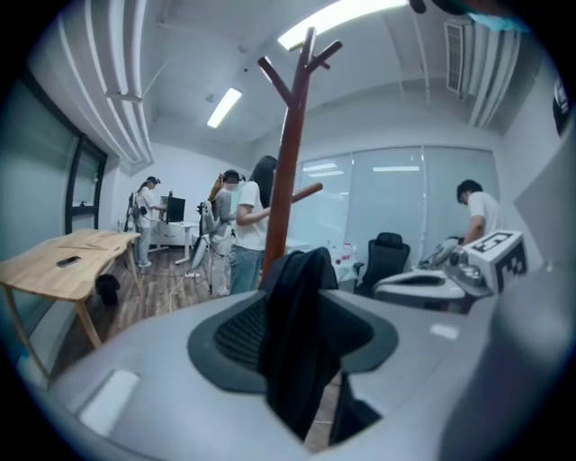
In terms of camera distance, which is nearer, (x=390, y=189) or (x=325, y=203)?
(x=390, y=189)

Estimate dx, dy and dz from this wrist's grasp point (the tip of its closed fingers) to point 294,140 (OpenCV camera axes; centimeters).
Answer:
(0.2, -19.4, 8.7)

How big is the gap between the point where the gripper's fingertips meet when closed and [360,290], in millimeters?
1726

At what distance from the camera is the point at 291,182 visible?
0.203 m

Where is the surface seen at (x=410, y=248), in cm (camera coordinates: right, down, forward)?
(170.2, 28.1, 150.7)

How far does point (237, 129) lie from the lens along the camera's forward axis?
3.270 m

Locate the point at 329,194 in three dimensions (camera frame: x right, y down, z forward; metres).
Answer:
(0.769, -0.635, 2.439)

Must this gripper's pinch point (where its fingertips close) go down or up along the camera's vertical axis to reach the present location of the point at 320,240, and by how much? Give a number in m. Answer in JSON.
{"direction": "down", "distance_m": 0.191}

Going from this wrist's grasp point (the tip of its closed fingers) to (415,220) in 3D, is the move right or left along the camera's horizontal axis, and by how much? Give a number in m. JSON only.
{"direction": "right", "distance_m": 1.757}

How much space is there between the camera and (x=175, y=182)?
2.843 meters

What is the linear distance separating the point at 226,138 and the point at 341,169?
3.631m

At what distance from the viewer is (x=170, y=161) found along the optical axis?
8.724 ft

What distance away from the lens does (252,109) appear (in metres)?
2.492

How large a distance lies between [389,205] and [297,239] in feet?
6.038

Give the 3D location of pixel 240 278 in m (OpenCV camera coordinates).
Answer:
(-0.358, 0.380, 0.949)

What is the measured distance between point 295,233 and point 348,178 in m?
1.532

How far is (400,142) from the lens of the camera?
1579 mm

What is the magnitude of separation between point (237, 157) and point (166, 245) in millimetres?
3335

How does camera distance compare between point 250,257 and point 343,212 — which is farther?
point 343,212

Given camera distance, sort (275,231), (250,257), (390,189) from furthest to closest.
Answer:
(390,189), (250,257), (275,231)

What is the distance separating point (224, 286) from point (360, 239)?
2.163 meters

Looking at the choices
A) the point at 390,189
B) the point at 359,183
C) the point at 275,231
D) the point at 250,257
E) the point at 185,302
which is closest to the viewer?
the point at 275,231

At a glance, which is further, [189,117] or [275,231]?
[189,117]

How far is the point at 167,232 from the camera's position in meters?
2.669

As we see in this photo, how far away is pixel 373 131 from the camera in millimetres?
1862

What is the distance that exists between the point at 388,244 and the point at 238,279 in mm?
1814

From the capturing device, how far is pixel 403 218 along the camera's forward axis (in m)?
1.600
